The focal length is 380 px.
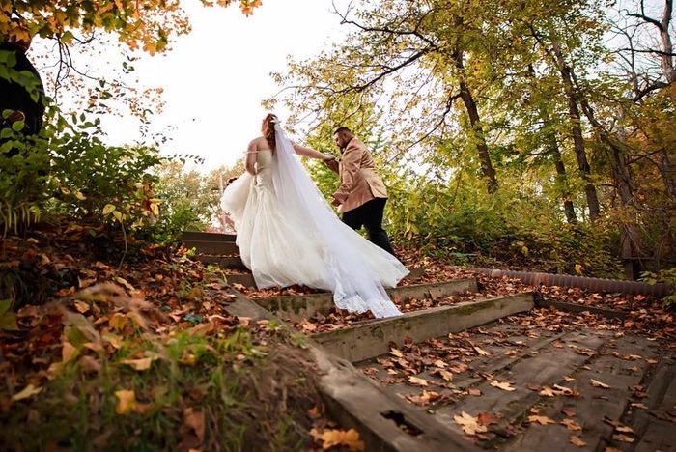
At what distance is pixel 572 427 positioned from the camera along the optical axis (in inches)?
83.6

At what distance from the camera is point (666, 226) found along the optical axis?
5891 mm

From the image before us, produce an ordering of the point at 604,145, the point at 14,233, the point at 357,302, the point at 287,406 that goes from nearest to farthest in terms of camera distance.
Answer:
the point at 287,406 < the point at 14,233 < the point at 357,302 < the point at 604,145

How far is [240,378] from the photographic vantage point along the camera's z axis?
1.57 meters

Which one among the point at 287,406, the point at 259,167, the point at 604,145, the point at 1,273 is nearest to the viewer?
the point at 287,406

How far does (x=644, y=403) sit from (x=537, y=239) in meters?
6.49

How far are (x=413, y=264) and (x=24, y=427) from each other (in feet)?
19.8

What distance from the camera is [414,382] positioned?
254 centimetres

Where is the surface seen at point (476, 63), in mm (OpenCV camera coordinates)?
(3653, -4289, 9906)

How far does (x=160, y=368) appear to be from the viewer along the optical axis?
1492 mm

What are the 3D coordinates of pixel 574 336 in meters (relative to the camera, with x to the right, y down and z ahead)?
(2.60, 1.22, 4.14)

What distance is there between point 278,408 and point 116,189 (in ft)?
7.04

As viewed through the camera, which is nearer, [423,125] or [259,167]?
[259,167]

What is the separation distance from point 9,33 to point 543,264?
917 centimetres

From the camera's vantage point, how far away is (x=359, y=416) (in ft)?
4.95

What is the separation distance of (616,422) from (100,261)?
358 cm

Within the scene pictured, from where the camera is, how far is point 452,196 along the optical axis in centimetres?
891

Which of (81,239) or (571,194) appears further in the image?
(571,194)

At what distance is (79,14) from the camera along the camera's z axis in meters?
2.87

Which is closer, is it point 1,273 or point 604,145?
point 1,273

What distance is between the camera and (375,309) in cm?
354

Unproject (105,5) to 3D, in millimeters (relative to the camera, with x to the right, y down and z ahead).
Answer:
(-1732, -1646, 2803)

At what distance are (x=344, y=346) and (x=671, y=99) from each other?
10493 millimetres
